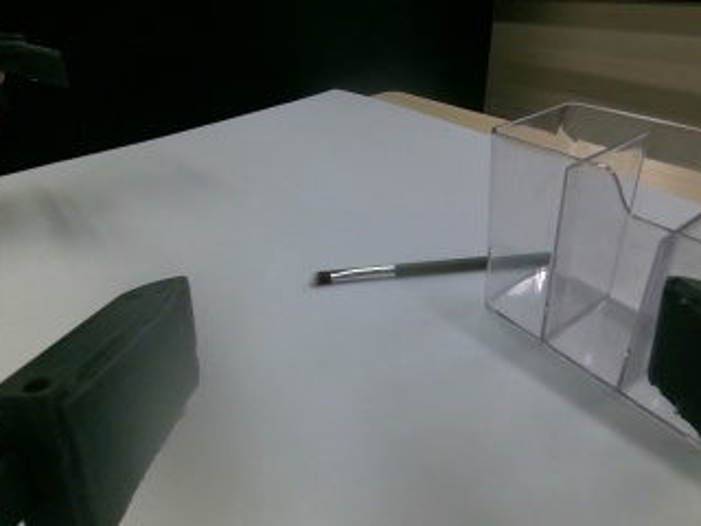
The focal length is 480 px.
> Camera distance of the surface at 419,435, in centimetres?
About 20.0cm.
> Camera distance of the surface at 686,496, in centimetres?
About 16.4cm.
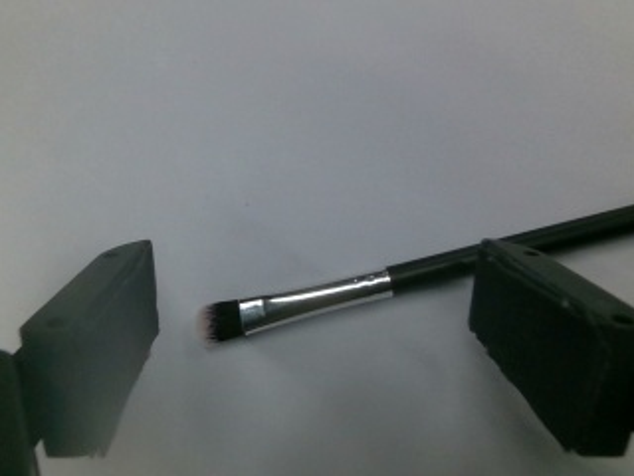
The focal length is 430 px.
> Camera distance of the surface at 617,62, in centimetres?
About 13.8cm.
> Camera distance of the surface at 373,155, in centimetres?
About 13.3cm.
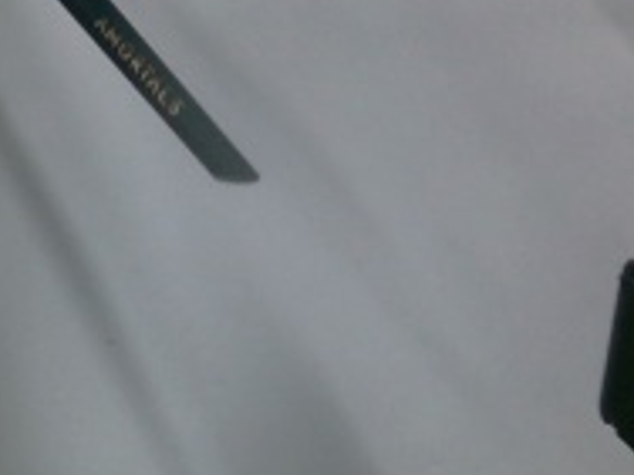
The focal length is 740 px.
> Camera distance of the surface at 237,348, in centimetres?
About 17.0cm.
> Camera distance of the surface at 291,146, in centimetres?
About 19.7cm.
